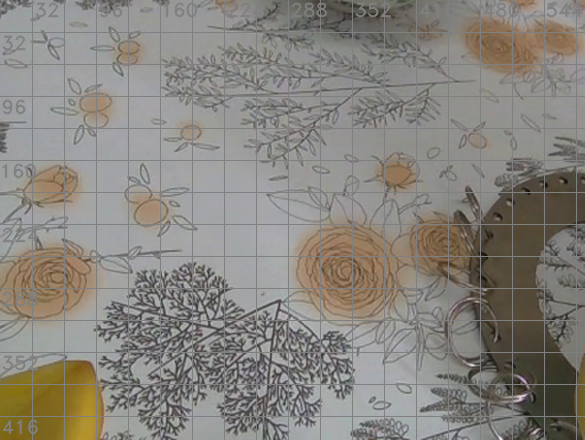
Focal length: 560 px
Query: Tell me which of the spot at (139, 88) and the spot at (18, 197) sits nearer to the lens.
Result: Pretty sure it's the spot at (18, 197).
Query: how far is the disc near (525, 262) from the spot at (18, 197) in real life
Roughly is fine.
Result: Approximately 20cm.
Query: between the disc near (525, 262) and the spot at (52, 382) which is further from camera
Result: The disc near (525, 262) is further.
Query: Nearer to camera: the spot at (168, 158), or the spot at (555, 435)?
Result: The nearer one is the spot at (555, 435).
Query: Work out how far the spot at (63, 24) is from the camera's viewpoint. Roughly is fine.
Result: Somewhere near 26cm.
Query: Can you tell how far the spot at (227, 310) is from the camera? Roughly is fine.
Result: It's about 20cm away.
